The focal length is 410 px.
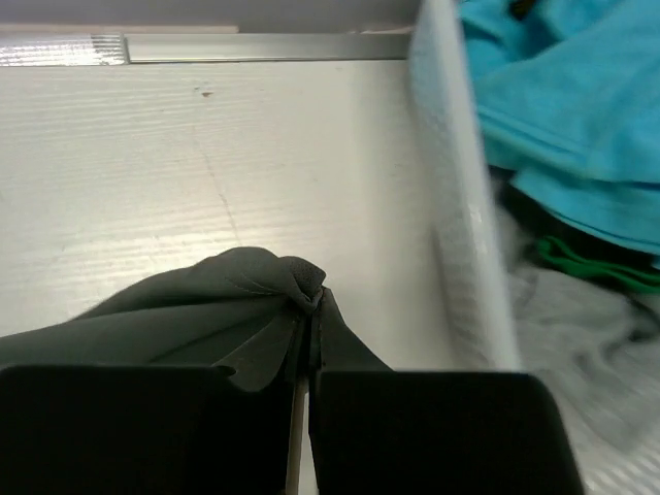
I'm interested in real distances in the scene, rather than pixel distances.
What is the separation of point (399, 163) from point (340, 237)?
71 mm

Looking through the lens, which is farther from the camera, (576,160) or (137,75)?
(137,75)

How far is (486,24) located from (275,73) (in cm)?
13.8

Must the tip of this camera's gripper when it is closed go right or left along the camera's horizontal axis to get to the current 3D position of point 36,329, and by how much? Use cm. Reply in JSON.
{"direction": "left", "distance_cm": 14.5}

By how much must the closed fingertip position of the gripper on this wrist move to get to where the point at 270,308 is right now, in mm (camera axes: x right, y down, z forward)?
(-16, 4, 3)

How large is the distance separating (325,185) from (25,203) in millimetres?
179

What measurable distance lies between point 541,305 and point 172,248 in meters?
0.23

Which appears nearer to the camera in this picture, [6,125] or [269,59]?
[6,125]

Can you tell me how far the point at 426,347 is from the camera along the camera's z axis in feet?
0.92

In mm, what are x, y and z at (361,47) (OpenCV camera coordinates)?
(23, -152, 296)

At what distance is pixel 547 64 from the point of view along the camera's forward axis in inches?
8.91

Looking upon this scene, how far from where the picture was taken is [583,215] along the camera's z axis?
23.3 centimetres

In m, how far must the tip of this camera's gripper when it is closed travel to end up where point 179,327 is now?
0.06

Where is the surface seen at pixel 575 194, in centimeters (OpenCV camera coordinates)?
(14.3, -3.5, 23.3)

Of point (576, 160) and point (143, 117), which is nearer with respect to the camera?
point (576, 160)

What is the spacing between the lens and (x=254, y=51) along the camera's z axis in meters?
0.28

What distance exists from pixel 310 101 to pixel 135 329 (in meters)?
0.19

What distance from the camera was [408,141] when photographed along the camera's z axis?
295 millimetres

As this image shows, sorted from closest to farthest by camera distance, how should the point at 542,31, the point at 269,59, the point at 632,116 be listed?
1. the point at 632,116
2. the point at 542,31
3. the point at 269,59

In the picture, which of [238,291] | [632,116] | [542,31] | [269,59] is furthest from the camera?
[269,59]

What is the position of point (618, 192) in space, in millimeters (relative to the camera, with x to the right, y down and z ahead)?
(160, -34, 222)

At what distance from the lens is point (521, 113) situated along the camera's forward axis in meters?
0.23

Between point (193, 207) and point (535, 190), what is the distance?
210 millimetres

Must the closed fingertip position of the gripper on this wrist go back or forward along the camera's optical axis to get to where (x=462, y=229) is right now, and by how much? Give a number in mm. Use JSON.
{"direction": "forward", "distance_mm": 60}

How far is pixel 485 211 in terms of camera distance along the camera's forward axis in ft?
0.61

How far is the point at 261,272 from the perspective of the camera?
149 mm

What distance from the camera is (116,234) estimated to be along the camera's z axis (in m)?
0.24
